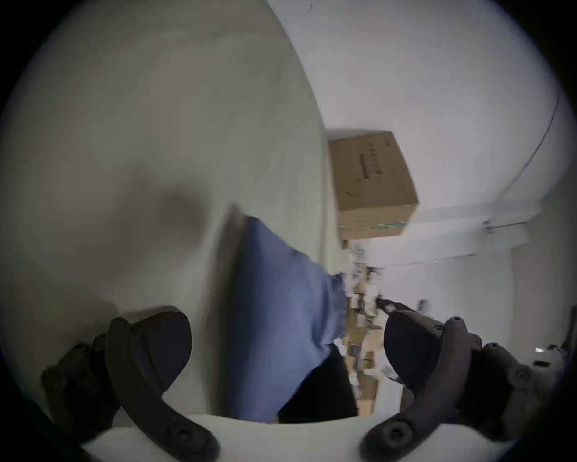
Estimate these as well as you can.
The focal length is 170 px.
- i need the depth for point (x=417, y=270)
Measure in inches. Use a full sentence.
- The range from the camera to point (x=417, y=270) is 104 in.
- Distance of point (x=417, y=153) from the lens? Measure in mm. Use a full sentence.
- The estimated depth of point (x=417, y=153) from the camera is 1082 mm.
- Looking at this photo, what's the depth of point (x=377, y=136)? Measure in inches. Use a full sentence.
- In this image, the depth of point (x=377, y=136) is roughly 40 in.
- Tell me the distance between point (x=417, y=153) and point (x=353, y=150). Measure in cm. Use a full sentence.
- Measured in 3D, the distance from point (x=417, y=153) to point (x=353, y=150) is 63 cm.
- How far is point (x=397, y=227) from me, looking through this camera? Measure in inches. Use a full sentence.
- Point (x=397, y=227) is at a depth of 42 in.
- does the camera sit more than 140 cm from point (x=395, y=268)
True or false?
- true
